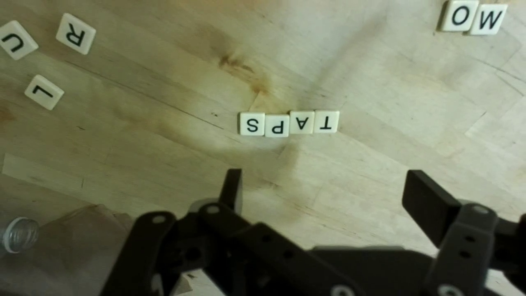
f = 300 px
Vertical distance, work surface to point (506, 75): 0.0 in.
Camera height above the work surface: 8.2 in.
